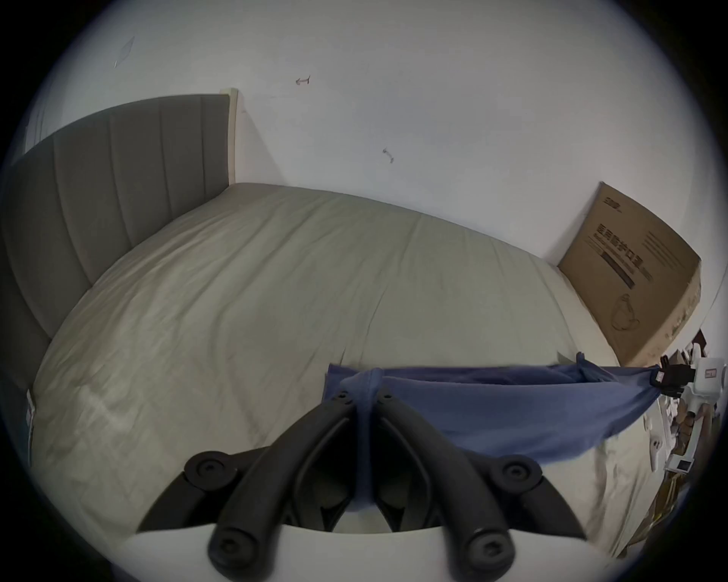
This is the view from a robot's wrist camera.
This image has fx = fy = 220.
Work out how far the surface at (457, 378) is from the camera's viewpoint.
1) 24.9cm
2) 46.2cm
1)

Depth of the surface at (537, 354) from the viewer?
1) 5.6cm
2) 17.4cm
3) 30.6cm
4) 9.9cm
3)

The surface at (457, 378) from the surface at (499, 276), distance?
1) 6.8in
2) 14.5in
2)

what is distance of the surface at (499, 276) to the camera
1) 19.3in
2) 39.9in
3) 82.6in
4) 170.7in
1)

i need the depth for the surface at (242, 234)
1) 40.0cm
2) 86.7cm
1)

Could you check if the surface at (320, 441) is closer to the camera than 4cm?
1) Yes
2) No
2)

